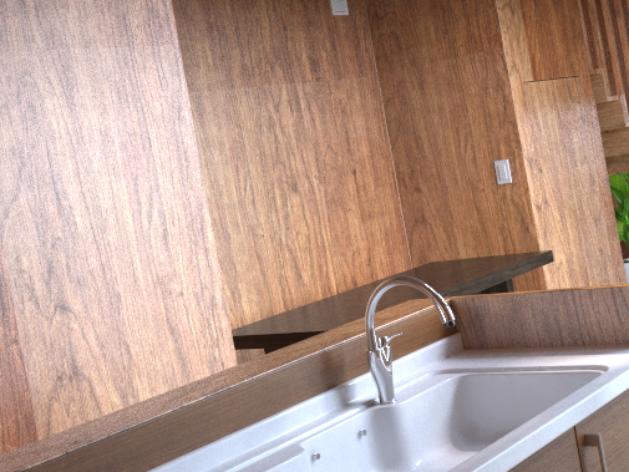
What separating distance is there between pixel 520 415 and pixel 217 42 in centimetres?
323

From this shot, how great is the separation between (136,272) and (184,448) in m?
1.11

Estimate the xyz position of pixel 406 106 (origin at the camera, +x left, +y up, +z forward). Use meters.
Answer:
(-0.52, 0.73, 6.17)

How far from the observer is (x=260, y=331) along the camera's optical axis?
14.4 ft

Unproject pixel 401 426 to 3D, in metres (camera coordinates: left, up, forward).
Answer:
(-0.19, -0.41, 2.39)

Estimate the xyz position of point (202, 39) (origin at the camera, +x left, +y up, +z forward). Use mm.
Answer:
(531, 932, 5195)

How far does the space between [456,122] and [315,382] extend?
3816 mm

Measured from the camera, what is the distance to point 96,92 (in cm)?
305

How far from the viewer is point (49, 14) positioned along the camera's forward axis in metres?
2.95

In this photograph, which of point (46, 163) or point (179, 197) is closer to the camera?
point (46, 163)

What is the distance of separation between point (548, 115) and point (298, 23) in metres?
1.47

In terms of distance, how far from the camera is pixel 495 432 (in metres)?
2.51

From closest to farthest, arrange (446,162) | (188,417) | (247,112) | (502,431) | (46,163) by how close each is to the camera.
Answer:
(188,417)
(502,431)
(46,163)
(247,112)
(446,162)

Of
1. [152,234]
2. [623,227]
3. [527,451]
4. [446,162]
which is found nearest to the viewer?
[527,451]

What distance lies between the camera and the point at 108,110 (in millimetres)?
3083

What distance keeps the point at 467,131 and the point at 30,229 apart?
11.5ft

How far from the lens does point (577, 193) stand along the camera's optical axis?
6.20 meters

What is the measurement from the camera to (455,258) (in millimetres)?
6137

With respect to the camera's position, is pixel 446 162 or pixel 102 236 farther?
pixel 446 162

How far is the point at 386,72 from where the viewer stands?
6.22 m

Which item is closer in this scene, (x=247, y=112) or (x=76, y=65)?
(x=76, y=65)

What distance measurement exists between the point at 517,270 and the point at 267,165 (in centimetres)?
134

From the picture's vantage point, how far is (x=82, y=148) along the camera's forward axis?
3.00 m
